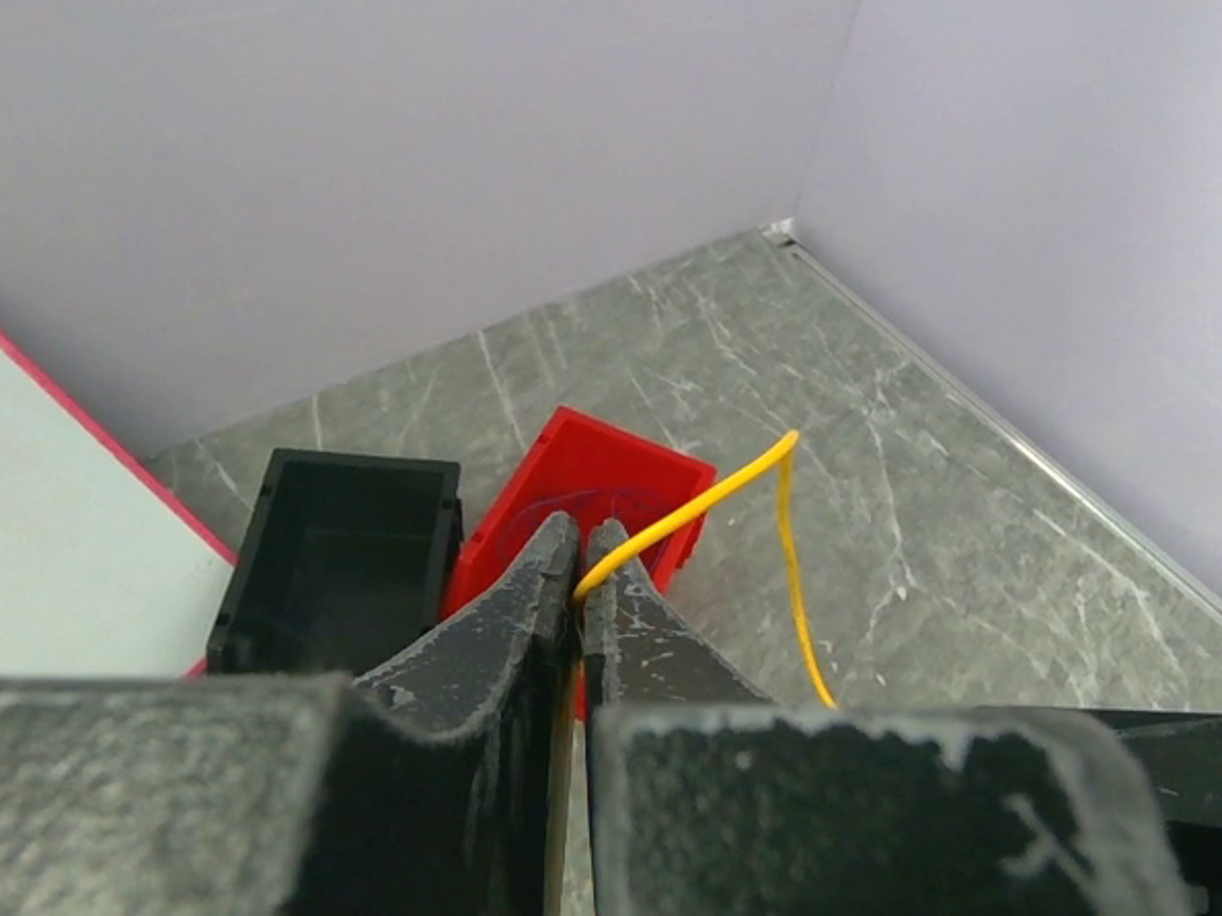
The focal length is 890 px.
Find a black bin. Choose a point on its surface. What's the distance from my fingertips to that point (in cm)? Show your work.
Where the fingertips would meet: pixel (587, 532), depth ≈ 14.9 cm
Black bin: pixel (356, 520), depth ≈ 61.6 cm
Ahead = object depth - fingertip depth = 61.6 - 14.9 = 46.7 cm
Right of the fingertips ≈ -18.0 cm
Down from the fingertips ≈ 4.7 cm
Distance = √(ahead² + right² + down²) = √(46.7² + (-18.0)² + 4.7²) = 50.3 cm
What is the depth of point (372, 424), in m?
0.69
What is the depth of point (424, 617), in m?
0.51
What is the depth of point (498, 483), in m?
0.67
